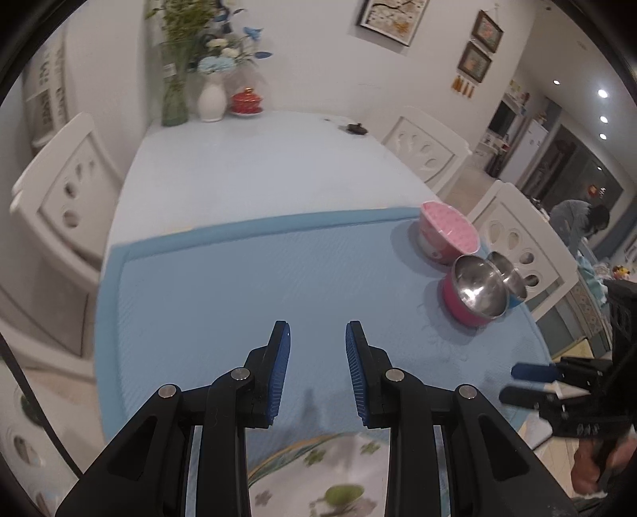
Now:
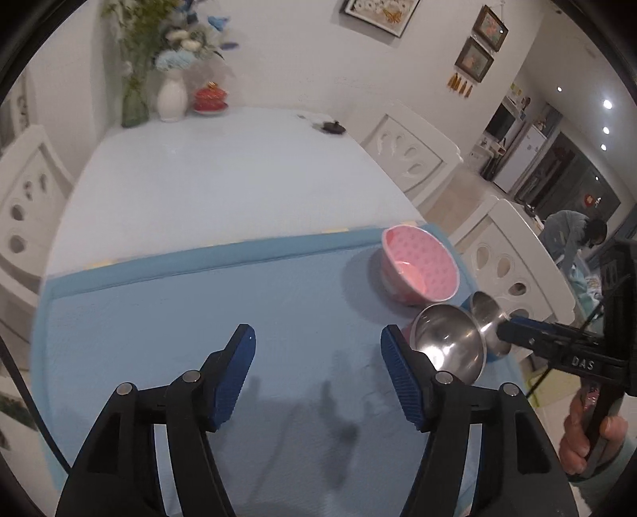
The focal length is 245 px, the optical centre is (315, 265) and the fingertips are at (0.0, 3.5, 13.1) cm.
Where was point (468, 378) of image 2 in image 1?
[498, 310]
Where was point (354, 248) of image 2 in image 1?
[395, 220]
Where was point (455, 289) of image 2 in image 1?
[478, 247]
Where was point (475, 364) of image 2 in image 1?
[500, 303]
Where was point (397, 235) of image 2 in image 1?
[428, 208]
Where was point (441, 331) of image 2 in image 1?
[472, 276]
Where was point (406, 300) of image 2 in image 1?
[442, 256]
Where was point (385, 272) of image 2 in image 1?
[424, 235]
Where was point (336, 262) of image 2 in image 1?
[382, 230]
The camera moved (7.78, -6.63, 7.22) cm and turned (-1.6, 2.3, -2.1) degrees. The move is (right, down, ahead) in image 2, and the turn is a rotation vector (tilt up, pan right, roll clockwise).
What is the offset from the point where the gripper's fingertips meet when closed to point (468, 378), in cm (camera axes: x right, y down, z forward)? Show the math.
In image 1: (498, 310)
Lens distortion: too large to triangulate
Estimated depth ≈ 22.8 cm
Right of the camera ≈ 18.3 cm
Down from the camera ≈ 13.5 cm
Offset = (right, down, depth) - fingertips = (18.3, 13.5, 22.8) - (0.0, 3.5, 13.1) = (18.3, 10.0, 9.7) cm
Would the fingertips close on that exact spot? no
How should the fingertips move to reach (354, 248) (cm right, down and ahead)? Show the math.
In image 1: (395, 220)
Lens distortion: too large to triangulate
Estimated depth ≈ 38.1 cm
Right of the camera = (x - centre x) * depth / focal length = (354 - 315) * 38.1 / 245 = 6.1 cm
Down from the camera = (y - centre y) * depth / focal length = (248 - 265) * 38.1 / 245 = -2.6 cm
Offset = (right, down, depth) - fingertips = (6.1, -2.6, 38.1) - (0.0, 3.5, 13.1) = (6.1, -6.1, 25.0) cm
Would the fingertips close on that exact spot? no
